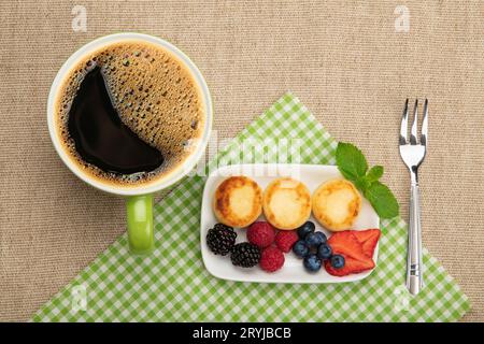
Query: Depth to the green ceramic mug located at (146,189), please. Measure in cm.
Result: 64.2 cm
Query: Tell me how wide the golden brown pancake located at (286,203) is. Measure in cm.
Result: 3.8 cm
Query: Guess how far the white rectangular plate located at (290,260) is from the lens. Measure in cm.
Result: 71.2 cm
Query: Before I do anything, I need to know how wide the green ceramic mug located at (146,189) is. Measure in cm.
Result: 10.4 cm
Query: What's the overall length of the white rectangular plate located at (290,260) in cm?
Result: 13.3 cm
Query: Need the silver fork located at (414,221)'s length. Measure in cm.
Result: 14.8 cm
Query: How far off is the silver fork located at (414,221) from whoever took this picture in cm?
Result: 72.4 cm
